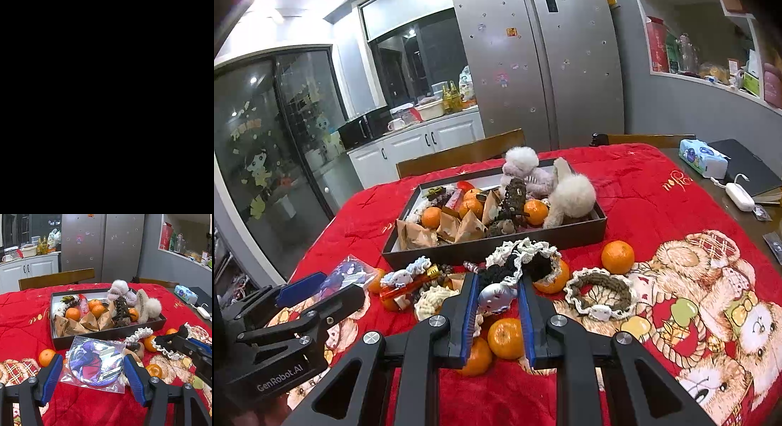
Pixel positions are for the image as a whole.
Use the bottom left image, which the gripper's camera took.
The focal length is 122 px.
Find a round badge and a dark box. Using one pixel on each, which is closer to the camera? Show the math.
Round badge: at (94, 362), depth ~ 11.4 cm
Dark box: at (112, 333), depth ~ 27.5 cm
Compare the depths: 11.4 < 27.5
Closer: round badge
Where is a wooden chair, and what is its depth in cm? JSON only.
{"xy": [57, 279], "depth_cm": 72.2}
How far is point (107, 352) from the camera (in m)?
0.124
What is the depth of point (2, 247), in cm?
120.3
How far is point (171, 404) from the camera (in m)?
0.161
